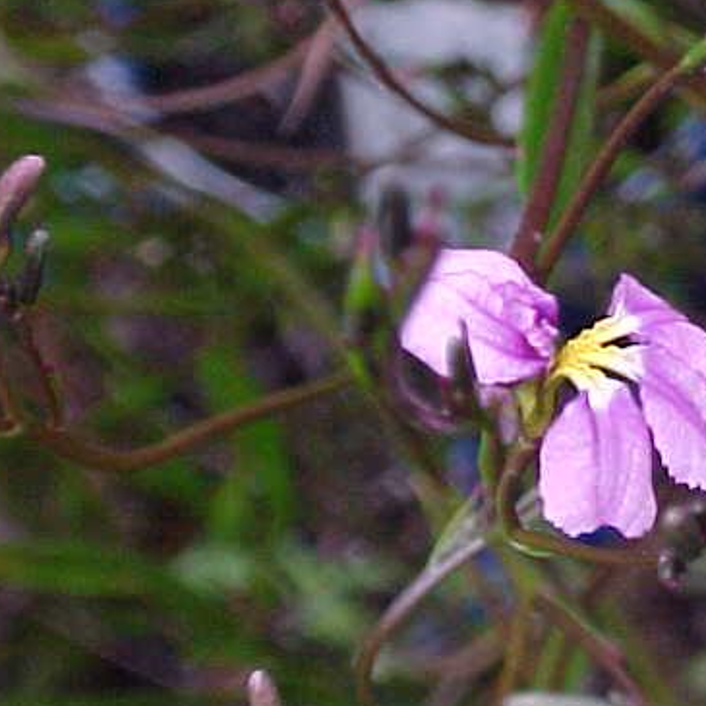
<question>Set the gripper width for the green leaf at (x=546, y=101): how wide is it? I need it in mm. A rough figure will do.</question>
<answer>5 mm.</answer>
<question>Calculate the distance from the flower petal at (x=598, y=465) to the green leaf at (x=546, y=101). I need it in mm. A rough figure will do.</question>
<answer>44 mm.</answer>
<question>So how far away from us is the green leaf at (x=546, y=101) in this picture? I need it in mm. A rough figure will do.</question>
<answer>191 mm.</answer>
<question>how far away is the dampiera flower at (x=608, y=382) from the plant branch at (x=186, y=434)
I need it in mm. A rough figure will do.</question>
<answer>43 mm.</answer>
